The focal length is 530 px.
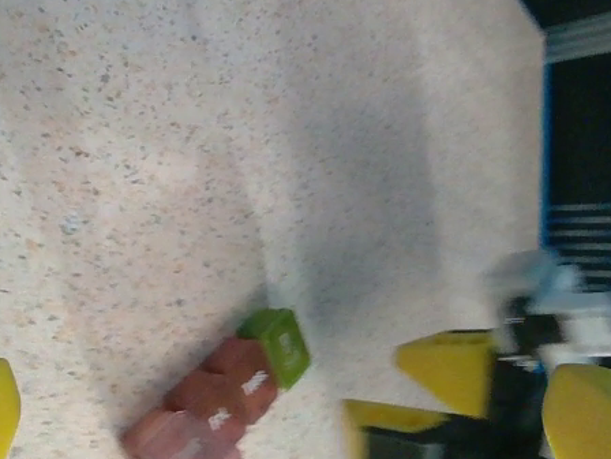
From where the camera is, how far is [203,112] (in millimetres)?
290

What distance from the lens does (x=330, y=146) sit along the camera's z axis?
1.245 ft

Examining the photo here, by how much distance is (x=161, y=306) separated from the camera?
0.269 m

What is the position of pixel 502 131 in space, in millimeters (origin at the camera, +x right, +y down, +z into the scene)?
(234, -117, 642)

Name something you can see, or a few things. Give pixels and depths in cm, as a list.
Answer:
- containers (221, 403): 26.9 cm

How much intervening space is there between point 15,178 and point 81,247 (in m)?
0.042

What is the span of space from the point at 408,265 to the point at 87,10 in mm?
324

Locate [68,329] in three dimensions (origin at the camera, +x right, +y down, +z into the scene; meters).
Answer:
(-0.104, 0.044, 0.230)

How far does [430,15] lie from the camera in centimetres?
50.5

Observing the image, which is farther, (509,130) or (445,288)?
(509,130)

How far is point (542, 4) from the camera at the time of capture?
74.9cm

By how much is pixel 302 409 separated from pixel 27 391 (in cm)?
18.2

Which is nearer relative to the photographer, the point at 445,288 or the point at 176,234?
the point at 176,234

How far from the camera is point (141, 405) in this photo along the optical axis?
0.259 metres

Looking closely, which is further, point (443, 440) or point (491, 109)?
point (491, 109)

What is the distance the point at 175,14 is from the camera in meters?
0.274

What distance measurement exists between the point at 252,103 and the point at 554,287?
0.191 m

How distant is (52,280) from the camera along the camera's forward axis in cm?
22.5
